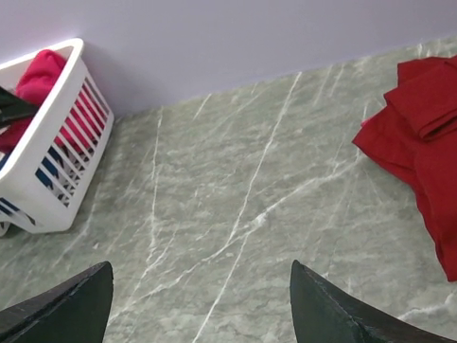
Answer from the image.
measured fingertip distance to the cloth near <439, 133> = 30.4 centimeters
